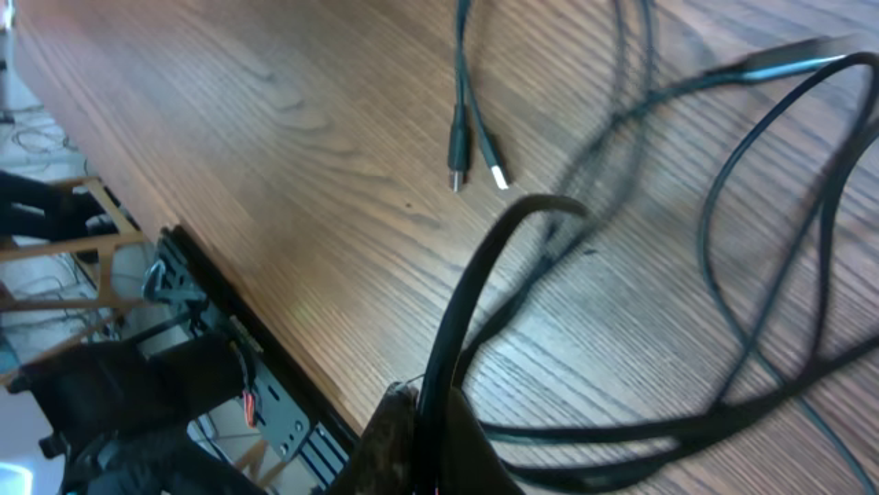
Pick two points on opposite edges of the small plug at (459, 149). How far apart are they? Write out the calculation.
Actual size ≈ 5.1 cm
Endpoints: (459, 103), (459, 190)
Size in pixels = 190 - 103 = 87 px
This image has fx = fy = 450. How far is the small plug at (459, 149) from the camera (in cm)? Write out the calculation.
Depth = focal length * actual size / size in pixels = 450 * 5.1 / 87 = 26.4 cm
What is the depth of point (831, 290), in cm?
19.0
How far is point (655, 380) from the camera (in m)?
0.237
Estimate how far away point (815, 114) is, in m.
0.180
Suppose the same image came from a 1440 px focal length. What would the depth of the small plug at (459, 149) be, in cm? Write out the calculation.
Depth = focal length * actual size / size in pixels = 1440 * 5.1 / 87 = 84.4 cm
